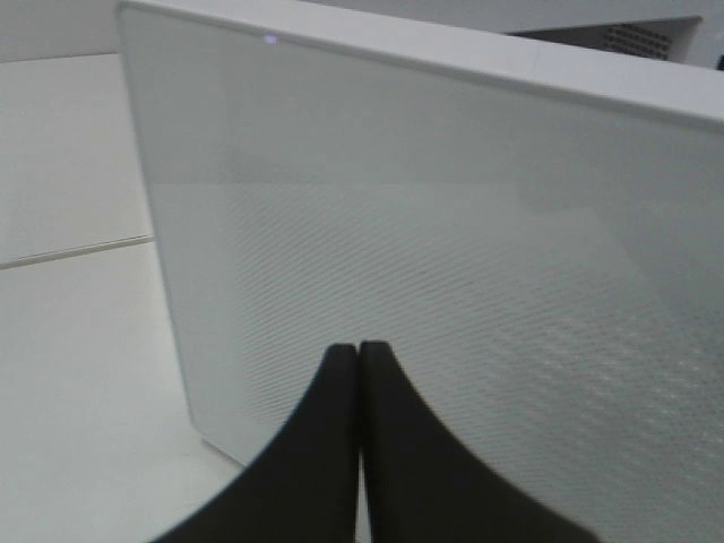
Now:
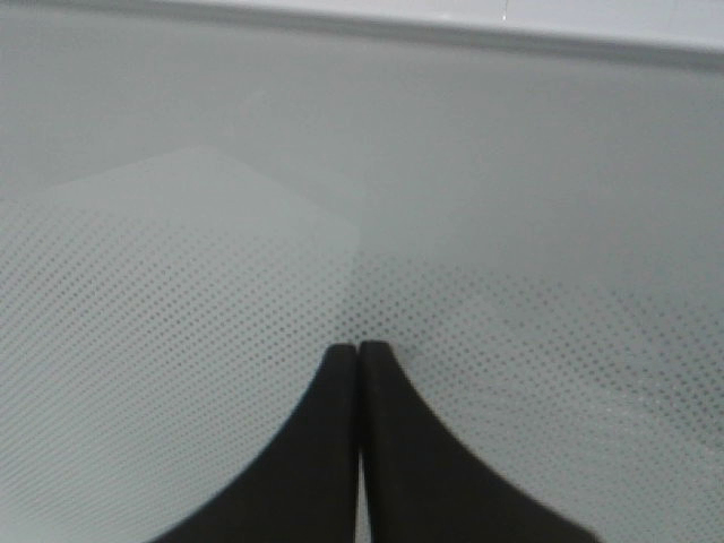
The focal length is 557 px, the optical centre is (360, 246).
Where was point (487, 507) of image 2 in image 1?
on the gripper
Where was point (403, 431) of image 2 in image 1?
on the gripper
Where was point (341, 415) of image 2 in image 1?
on the gripper
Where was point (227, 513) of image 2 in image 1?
on the gripper
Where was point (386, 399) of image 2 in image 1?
on the gripper
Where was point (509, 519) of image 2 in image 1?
on the gripper
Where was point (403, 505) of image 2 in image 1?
on the gripper
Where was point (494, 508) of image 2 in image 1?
on the gripper
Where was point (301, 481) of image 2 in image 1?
on the gripper
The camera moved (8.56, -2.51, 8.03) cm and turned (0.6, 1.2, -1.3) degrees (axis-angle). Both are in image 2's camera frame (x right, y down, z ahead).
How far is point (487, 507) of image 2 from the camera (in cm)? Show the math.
Same point in image 1: it moves with the camera, so can't triangulate
Depth by eye ≈ 6.3 cm
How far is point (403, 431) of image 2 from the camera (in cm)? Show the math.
Same point in image 1: it moves with the camera, so can't triangulate
Depth by eye ≈ 8.2 cm
